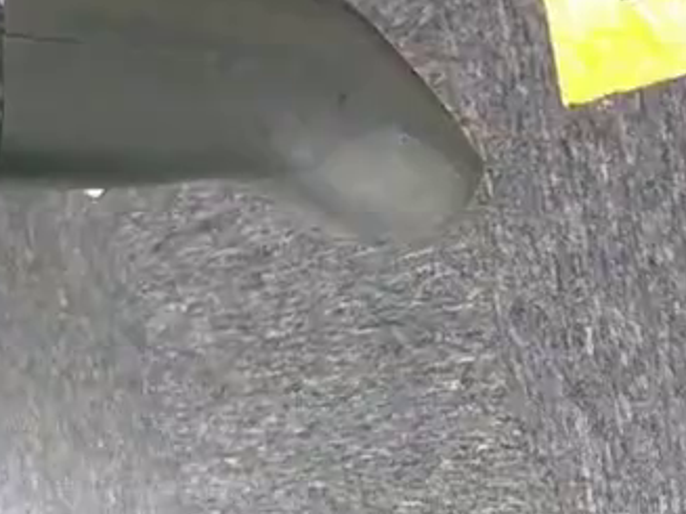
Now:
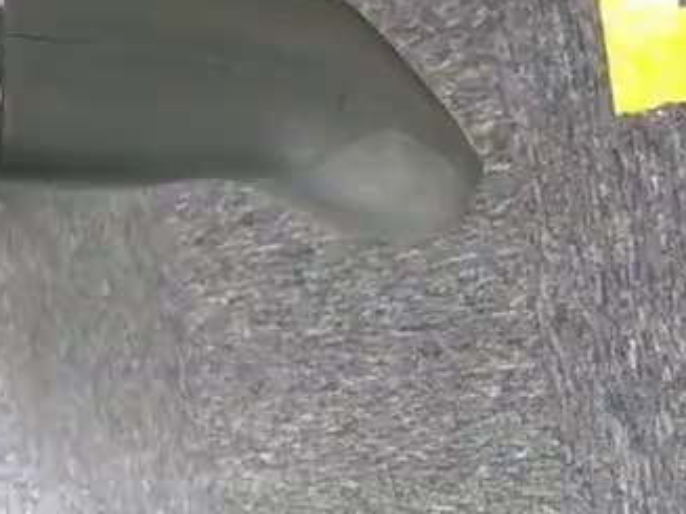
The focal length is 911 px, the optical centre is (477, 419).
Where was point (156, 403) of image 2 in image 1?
[119, 413]
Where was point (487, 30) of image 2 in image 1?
[434, 28]
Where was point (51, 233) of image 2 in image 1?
[6, 248]
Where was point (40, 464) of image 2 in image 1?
[4, 481]
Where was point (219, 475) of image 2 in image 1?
[185, 482]
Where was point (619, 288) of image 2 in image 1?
[574, 276]
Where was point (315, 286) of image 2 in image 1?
[274, 288]
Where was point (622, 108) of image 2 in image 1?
[569, 99]
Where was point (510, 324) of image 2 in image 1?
[468, 317]
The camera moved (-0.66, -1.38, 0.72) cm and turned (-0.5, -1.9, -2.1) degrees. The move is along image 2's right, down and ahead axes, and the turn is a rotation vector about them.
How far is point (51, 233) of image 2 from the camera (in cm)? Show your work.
Same point in image 1: (6, 248)
Lens distortion: small
With the camera's turn undone = (6, 248) rotated by (0.5, 1.9, 2.1) degrees = (49, 226)
Parallax in y = 226 - 233 = -7 px, too small to triangulate
Estimated depth ~ 117.2 cm
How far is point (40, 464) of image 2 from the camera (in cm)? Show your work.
Same point in image 1: (4, 481)
Lens distortion: small
With the camera's turn undone = (4, 481) rotated by (0.5, 1.9, 2.1) degrees = (40, 456)
Parallax in y = 456 - 464 = -8 px, too small to triangulate
Estimated depth ~ 132.0 cm
